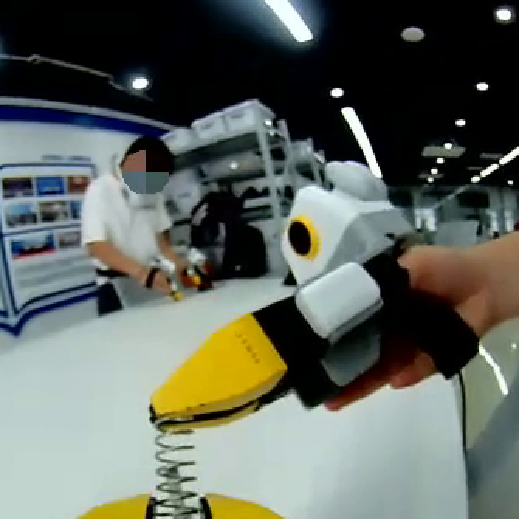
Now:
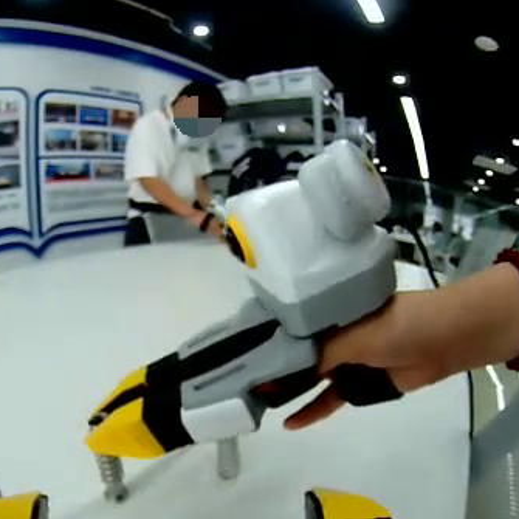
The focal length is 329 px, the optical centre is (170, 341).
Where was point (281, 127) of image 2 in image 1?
[233, 165]
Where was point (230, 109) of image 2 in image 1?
[177, 158]
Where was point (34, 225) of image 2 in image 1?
[8, 303]
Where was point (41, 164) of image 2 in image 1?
[5, 242]
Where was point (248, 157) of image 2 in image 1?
[205, 202]
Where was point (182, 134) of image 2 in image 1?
[134, 192]
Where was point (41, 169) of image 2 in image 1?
[6, 247]
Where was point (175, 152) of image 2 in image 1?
[130, 213]
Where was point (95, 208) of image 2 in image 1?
[64, 279]
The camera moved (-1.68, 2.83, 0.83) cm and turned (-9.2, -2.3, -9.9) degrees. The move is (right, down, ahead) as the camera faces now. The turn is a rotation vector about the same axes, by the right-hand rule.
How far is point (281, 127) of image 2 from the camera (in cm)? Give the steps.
Same point in image 1: (233, 165)
Lens distortion: too large to triangulate
Depth by eye: about 299.5 cm
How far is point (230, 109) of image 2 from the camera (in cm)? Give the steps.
Same point in image 1: (177, 158)
Lens distortion: too large to triangulate
Depth by eye: about 214.6 cm
